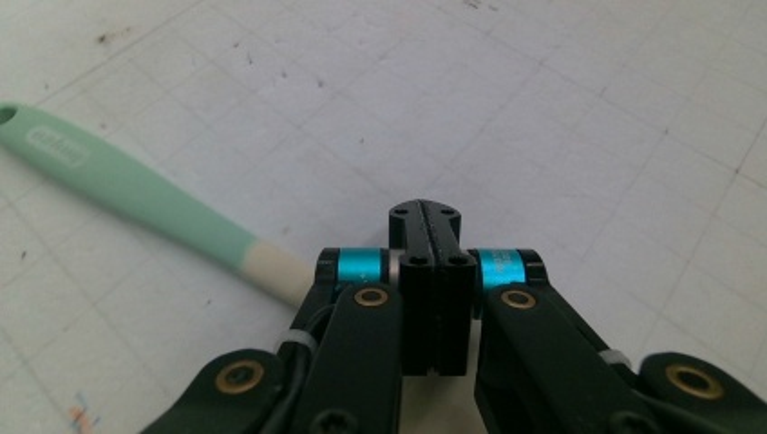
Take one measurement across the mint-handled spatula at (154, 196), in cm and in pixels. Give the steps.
Actual span ≈ 1.5 cm
Opposite edges: (141, 221), (164, 178)
Span in pixels = sqrt((164 - 141)^2 + (221 - 178)^2) = 49 px
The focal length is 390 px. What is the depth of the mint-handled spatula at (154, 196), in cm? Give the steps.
Depth = focal length * actual span / span in pixels = 390 * 1.5 / 49 = 11.9 cm
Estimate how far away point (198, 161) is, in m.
0.128
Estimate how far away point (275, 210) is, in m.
0.120
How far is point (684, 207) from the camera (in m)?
0.121
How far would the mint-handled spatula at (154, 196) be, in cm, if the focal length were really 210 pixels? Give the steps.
Depth = focal length * actual span / span in pixels = 210 * 1.5 / 49 = 6.4 cm
